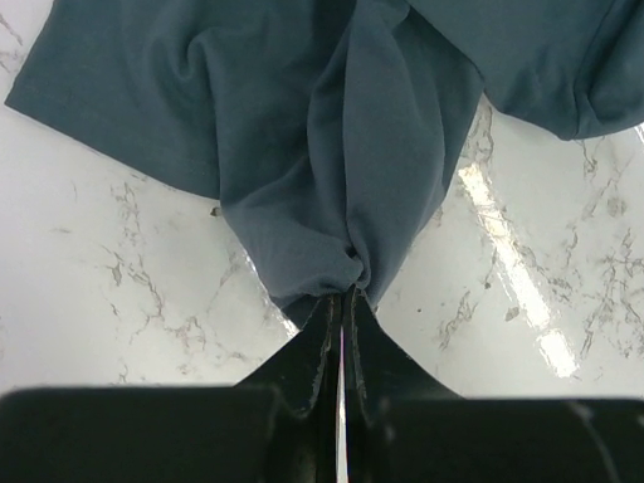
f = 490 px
[request] Depth estimate for the surface at column 571, row 208, please. Tell me briefly.
[reply] Close to 296 millimeters.
[request] Can you tell me which is farther away, the surface at column 132, row 291 or the surface at column 409, row 76? Tell me briefly.
[reply] The more distant is the surface at column 132, row 291.
[request] How far is the surface at column 557, row 292 from where the picture was taken? Tell me briefly.
[reply] It's 301 millimeters away.
[request] Say the depth of the surface at column 254, row 341. Tell me briefly.
[reply] About 304 millimeters from the camera.
[request] How far apart are the surface at column 142, row 84 and the surface at column 49, row 315 in real space, point to point? Tell me briefly.
[reply] About 148 millimeters apart.
[request] Tell me the distance from the viewpoint to the surface at column 49, row 315. Tell me briefly.
[reply] 302 millimeters, roughly.
